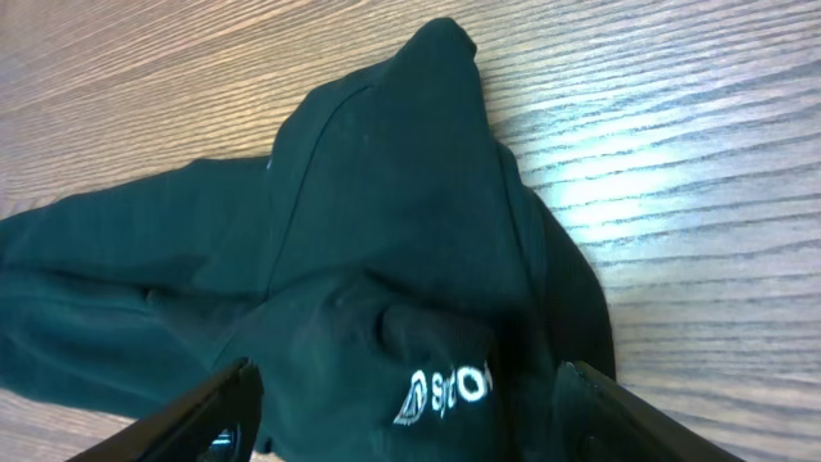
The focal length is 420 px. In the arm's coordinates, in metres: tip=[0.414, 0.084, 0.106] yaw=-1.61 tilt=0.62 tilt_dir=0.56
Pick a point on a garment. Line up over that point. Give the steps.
Garment: at (357, 258)
Where the gripper would land: (487, 325)
Error right in the image ≈ -0.067 m
Error up in the image ≈ 0.028 m
Image right, in the arm's axes = (cos(yaw), sin(yaw)) = (cos(-1.61), sin(-1.61)) = (-0.039, -0.999)
Image up, in the arm's axes = (-sin(yaw), cos(yaw)) = (0.999, -0.039)
Move = error right × image right + error up × image up = -0.067 × (-0.039, -0.999) + 0.028 × (0.999, -0.039) = (0.031, 0.066) m
New position = tip + move = (0.414, 0.084) + (0.031, 0.066) = (0.445, 0.150) m
Distance to move = √(0.031² + 0.066²) = 0.073 m
Already lined up (within 0.02 m)? 0.073 ≥ 0.02, so no
